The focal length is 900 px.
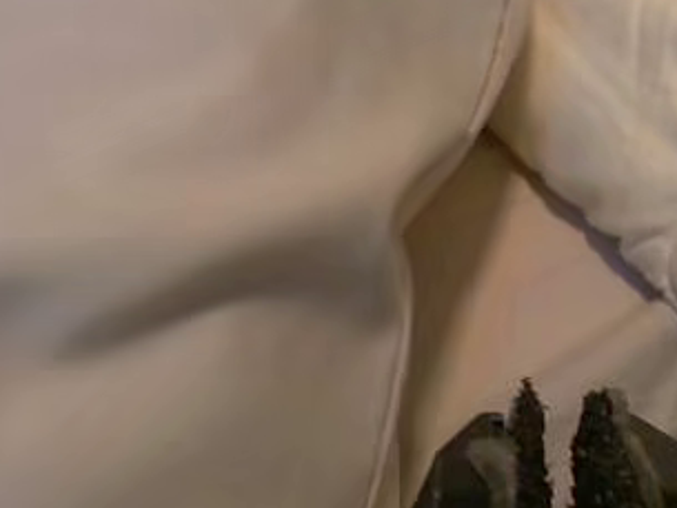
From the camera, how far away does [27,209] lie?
0.13 m

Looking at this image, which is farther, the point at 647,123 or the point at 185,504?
the point at 647,123

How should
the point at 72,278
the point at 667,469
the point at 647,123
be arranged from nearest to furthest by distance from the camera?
the point at 667,469
the point at 72,278
the point at 647,123

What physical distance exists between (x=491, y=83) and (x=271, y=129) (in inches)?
3.27

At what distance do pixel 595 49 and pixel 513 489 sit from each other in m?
0.20

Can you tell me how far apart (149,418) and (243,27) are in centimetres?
6.5

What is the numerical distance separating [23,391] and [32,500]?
0.01m

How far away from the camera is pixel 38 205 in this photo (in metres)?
0.13

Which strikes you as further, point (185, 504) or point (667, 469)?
point (185, 504)

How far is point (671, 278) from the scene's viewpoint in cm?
24.7

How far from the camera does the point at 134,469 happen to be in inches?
5.00

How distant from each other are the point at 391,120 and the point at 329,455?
2.48 inches

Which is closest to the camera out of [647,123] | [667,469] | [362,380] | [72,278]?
[667,469]

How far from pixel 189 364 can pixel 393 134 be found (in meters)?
0.06

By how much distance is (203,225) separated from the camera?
5.36 inches

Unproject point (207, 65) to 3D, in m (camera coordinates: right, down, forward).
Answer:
(-0.020, -0.029, 0.147)

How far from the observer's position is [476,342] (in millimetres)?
253

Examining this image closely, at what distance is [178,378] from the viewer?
0.433ft

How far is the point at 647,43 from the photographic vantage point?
25.3 centimetres

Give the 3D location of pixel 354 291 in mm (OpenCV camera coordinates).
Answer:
(3, 7, 163)

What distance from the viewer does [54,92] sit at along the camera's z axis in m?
0.14

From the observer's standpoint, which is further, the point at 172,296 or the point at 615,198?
the point at 615,198

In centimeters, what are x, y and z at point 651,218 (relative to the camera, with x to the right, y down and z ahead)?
(8.9, -1.0, 24.8)
